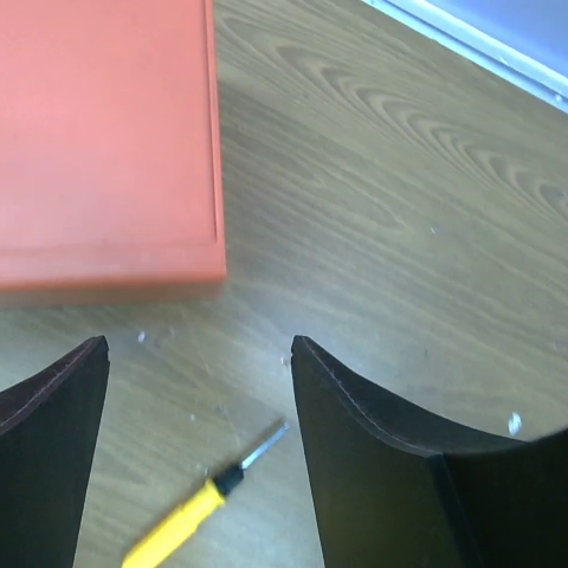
the yellow-handled screwdriver offset left or right:
0.7 inches to the left
